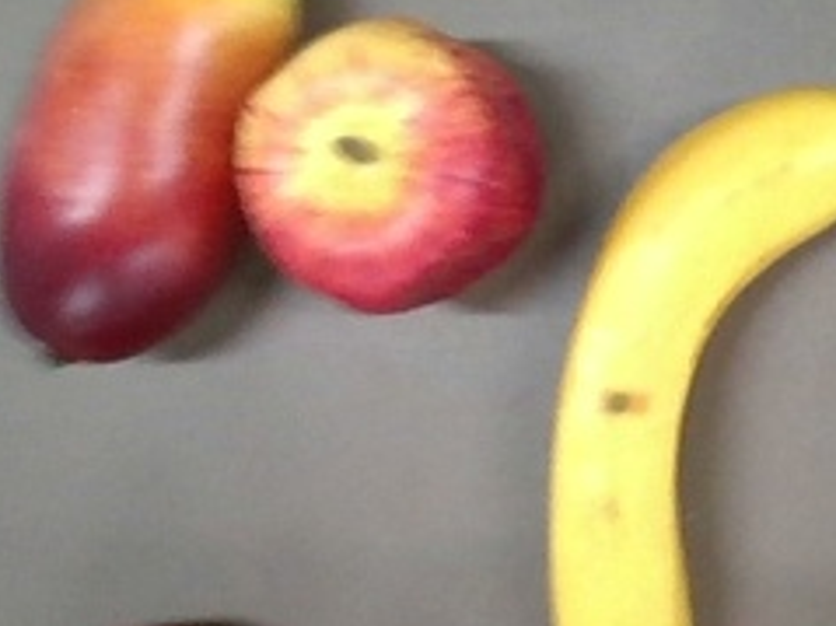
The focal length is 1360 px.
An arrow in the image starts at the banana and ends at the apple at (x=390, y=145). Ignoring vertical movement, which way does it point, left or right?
left
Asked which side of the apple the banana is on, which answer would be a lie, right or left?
left
